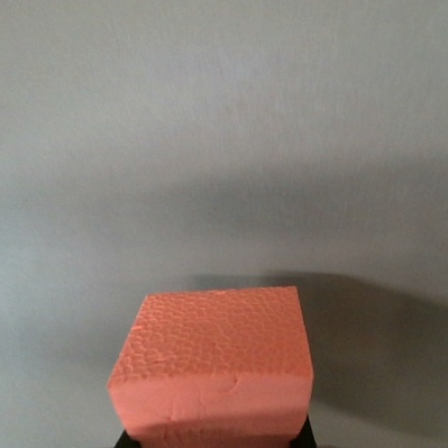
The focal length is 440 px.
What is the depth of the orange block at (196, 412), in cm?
13.0
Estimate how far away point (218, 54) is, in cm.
18.8
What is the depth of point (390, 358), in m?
0.195
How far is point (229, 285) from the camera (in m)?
0.223
